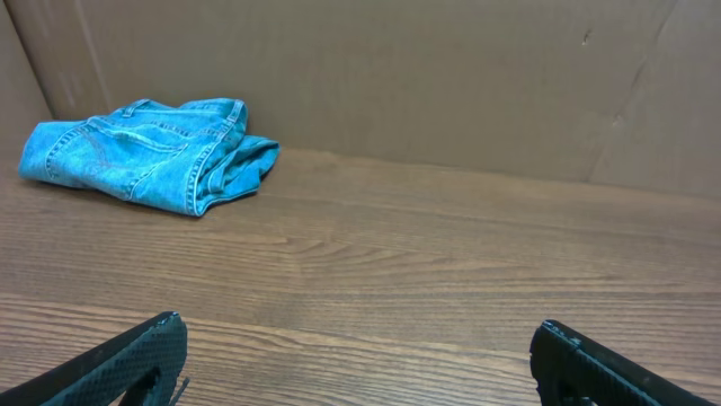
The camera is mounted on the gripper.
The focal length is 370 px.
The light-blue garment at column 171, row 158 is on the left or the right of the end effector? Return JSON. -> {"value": "left"}
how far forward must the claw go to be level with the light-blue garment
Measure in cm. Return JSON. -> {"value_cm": 34.9}
